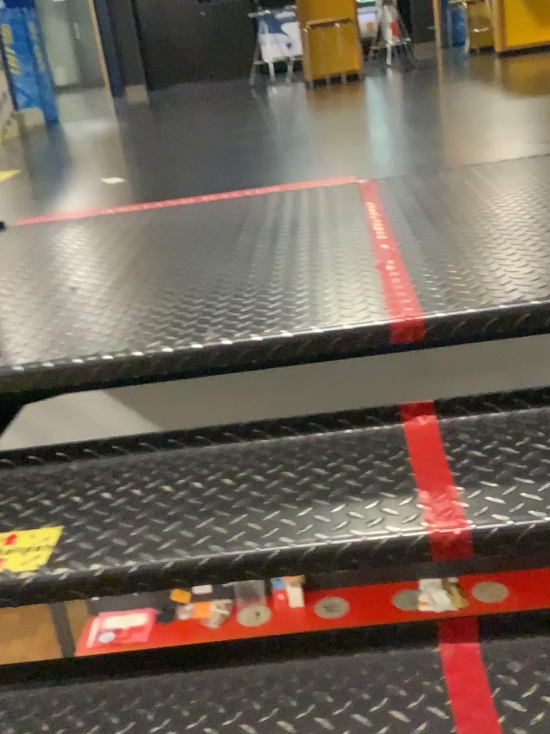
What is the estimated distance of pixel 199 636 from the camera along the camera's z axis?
45.8 inches

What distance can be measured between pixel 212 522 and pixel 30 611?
0.26 m

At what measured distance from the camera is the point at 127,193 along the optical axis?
104 inches

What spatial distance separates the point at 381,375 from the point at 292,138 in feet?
4.27

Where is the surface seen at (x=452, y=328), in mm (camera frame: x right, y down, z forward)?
(255, -55, 1281)

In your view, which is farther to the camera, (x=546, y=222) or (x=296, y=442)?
(x=546, y=222)

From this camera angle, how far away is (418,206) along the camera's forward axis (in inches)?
77.4

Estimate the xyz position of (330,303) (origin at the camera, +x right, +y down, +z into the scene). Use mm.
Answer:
(88, -102, 1429)

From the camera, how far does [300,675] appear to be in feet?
3.68

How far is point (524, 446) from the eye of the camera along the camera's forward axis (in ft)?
4.06

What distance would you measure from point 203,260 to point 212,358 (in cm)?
50

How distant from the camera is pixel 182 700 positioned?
111cm

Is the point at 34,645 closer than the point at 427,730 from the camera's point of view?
No

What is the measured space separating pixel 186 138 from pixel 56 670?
111 inches

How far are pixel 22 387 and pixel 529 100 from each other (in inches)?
109

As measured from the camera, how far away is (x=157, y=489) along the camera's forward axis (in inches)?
50.1

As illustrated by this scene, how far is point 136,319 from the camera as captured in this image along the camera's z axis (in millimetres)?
1469

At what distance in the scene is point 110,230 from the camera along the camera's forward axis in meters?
2.17

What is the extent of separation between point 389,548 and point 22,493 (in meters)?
0.55

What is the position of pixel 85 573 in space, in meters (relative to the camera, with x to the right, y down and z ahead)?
(-0.23, 0.25, 1.11)

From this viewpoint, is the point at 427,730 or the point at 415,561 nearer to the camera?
the point at 427,730

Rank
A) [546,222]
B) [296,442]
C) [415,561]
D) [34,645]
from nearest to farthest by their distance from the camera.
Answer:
1. [415,561]
2. [34,645]
3. [296,442]
4. [546,222]

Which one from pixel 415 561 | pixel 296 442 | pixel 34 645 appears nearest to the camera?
pixel 415 561
